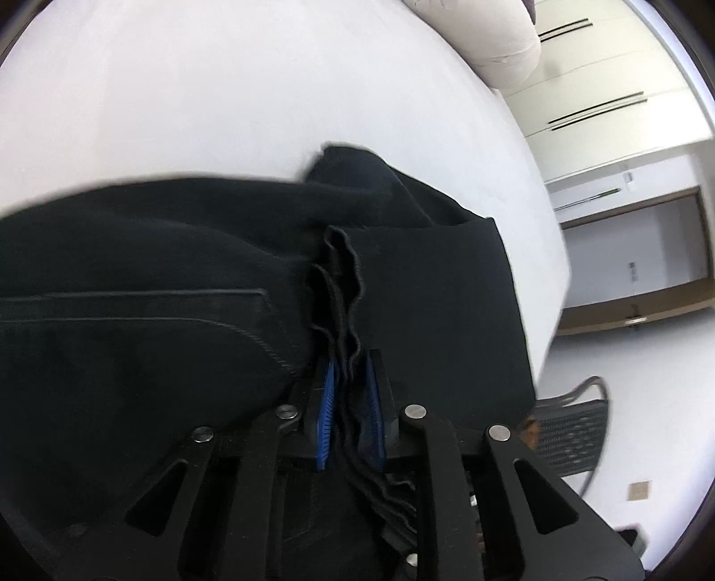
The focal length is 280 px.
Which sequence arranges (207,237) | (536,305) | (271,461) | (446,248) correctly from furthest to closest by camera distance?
(536,305) > (446,248) > (207,237) > (271,461)

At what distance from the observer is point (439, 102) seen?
0.915ft

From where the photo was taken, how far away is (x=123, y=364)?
0.066 meters

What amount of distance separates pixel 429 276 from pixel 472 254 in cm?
6.9

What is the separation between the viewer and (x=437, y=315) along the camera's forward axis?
17.1cm

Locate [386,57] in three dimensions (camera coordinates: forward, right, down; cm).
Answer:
(22.0, 4.0, -26.1)

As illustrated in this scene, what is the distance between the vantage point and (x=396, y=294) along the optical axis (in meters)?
0.152

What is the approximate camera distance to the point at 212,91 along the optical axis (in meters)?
0.097

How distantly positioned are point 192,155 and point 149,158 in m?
0.019

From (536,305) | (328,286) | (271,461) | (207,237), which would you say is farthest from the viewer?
(536,305)

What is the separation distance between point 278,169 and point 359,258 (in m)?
0.059

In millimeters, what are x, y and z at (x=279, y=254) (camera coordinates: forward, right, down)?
(122, -32, -18)

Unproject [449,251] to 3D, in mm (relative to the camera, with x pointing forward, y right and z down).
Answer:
(194, 73, -32)

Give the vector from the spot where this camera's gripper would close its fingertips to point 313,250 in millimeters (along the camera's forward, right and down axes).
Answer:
(3, -17, -56)

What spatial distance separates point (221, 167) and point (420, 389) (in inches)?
6.08

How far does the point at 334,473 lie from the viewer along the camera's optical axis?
106mm

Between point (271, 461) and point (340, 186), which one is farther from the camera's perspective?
point (340, 186)

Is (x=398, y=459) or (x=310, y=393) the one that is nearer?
(x=398, y=459)

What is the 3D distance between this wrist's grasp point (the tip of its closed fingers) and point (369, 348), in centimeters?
1.3

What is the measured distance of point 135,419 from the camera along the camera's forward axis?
0.066m

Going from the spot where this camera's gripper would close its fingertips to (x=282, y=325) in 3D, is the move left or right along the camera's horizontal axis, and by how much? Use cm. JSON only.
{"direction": "left", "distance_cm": 2.7}

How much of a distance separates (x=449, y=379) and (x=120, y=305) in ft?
0.598

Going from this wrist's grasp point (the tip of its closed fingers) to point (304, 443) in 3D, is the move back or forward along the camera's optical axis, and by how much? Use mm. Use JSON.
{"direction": "back", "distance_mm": 58}

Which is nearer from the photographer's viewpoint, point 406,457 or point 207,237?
point 406,457

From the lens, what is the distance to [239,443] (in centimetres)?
7.2

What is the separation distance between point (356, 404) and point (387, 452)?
0.170ft

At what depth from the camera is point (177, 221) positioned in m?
0.089
